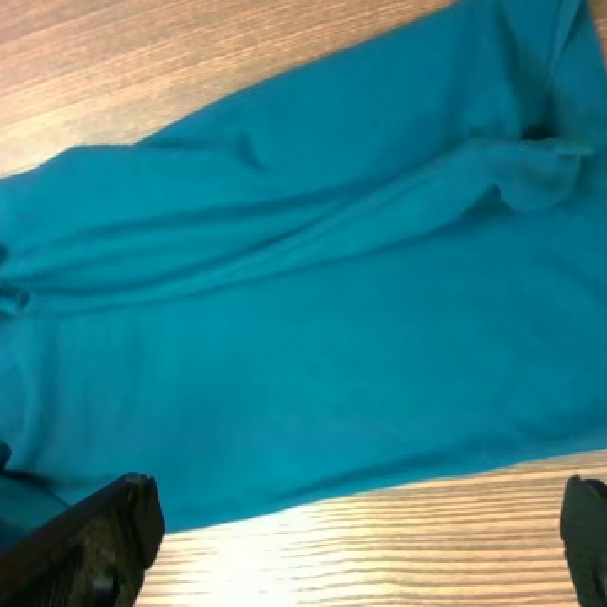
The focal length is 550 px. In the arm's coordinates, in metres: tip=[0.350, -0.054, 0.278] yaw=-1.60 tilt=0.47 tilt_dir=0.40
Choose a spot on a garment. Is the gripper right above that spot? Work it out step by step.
Garment: pixel (326, 297)
Where the gripper would land: (449, 352)
Gap right in the image ≈ -0.089 m
Gap up in the image ≈ 0.037 m
Image right, in the arm's axes = (cos(yaw), sin(yaw)) = (cos(-1.60), sin(-1.60)) = (-0.029, -1.000)
Image up, in the arm's axes = (-sin(yaw), cos(yaw)) = (1.000, -0.029)
Move = gap right × image right + gap up × image up = -0.089 × (-0.029, -1.000) + 0.037 × (1.000, -0.029) = (0.040, 0.088) m
Goal = tip + move = (0.350, -0.054) + (0.040, 0.088) = (0.390, 0.034) m
Distance to move = √(0.040² + 0.088²) = 0.097 m
Lined up (within 0.02 m)? 0.097 ≥ 0.02, so no
